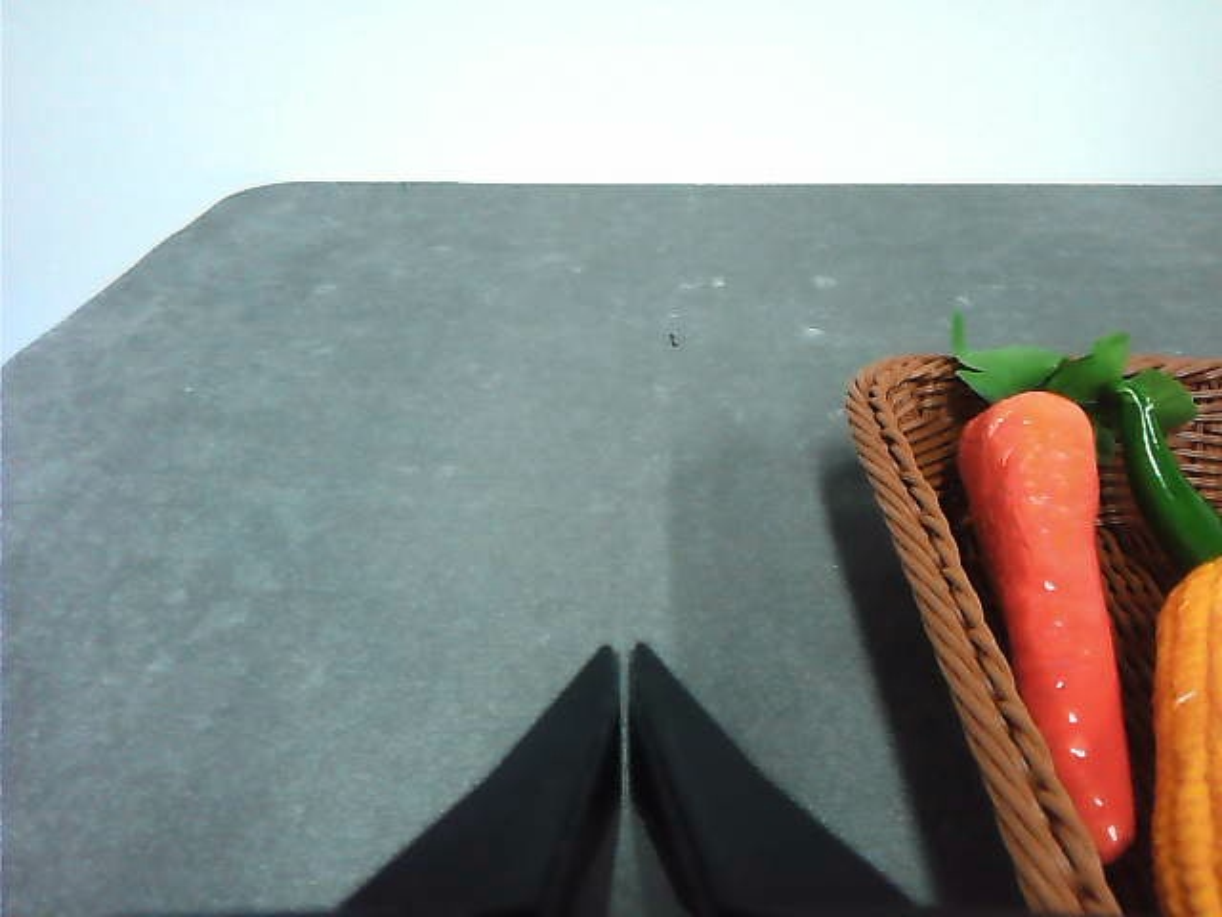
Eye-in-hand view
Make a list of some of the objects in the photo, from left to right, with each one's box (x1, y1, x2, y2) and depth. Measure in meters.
- brown wicker basket: [848, 355, 1222, 913], 0.309 m
- red carrot: [959, 392, 1134, 862], 0.263 m
- green chili pepper: [1111, 378, 1222, 569], 0.280 m

